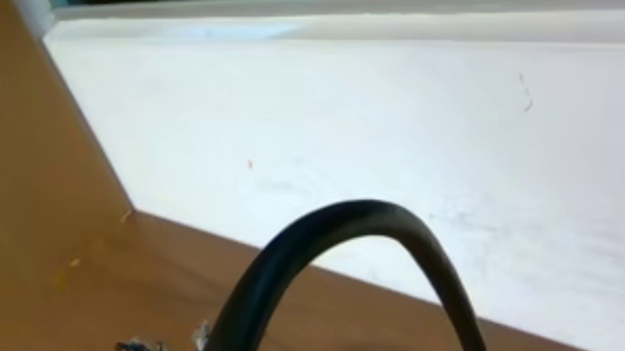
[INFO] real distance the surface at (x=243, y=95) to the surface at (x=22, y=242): 0.482 metres
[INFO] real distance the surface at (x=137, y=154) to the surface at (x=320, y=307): 0.382 metres
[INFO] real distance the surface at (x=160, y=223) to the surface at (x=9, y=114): 0.314 metres
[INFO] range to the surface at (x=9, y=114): 0.974 metres
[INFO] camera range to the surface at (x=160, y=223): 1.138 metres
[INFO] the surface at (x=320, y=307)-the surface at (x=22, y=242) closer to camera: the surface at (x=320, y=307)
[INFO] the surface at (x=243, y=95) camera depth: 0.804 metres
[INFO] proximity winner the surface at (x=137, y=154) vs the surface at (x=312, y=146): the surface at (x=312, y=146)
